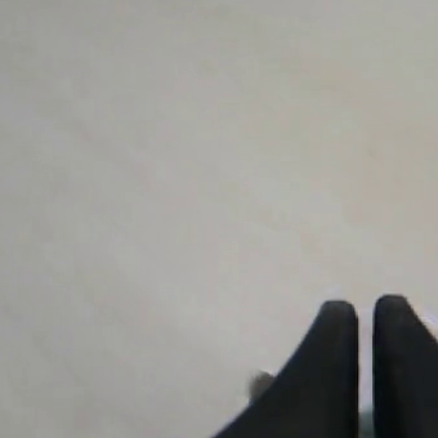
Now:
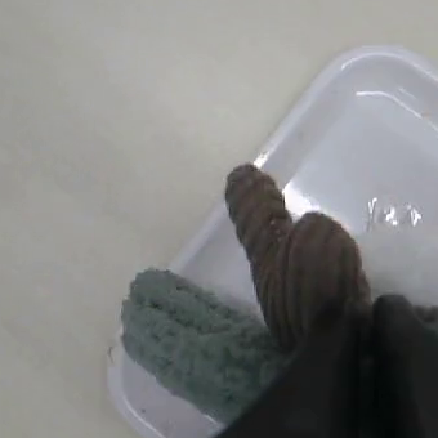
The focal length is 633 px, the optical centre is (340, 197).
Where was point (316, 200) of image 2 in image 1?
hidden
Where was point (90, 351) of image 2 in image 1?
out of view
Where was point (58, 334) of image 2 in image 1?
out of view
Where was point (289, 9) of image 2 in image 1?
[327, 265]
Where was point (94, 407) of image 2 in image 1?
out of view
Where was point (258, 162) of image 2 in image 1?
hidden
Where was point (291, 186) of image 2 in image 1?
hidden
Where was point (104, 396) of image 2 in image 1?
out of view
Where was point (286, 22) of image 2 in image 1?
[325, 274]
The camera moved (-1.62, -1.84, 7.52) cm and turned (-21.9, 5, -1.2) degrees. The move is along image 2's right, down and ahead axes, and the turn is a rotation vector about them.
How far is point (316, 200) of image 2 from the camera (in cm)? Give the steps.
Same point in image 1: hidden, so can't triangulate
Depth by eye ≈ 27.4 cm
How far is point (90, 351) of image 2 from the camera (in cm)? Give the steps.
Same point in image 1: out of view, so can't triangulate
Depth by eye ≈ 26.9 cm
